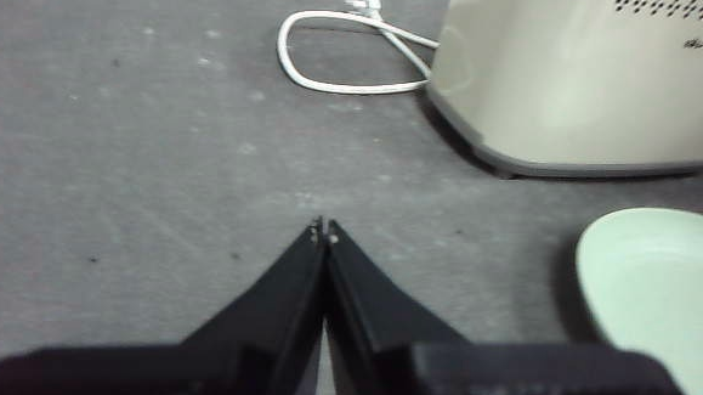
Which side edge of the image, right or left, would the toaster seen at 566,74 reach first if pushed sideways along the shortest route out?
Right

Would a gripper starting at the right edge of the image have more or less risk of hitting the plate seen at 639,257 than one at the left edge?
More

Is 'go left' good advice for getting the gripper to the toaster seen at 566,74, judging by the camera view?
No

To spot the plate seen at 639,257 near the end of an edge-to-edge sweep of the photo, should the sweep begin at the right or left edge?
Left

